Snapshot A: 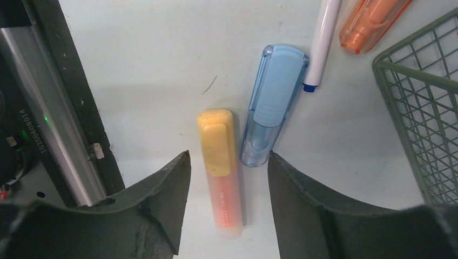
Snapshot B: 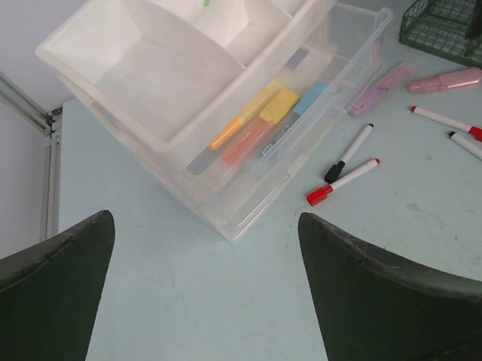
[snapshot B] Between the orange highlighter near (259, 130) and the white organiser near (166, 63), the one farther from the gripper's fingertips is the white organiser.
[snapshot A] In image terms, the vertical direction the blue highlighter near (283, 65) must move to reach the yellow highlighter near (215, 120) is down.
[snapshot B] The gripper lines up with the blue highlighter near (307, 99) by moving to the right.
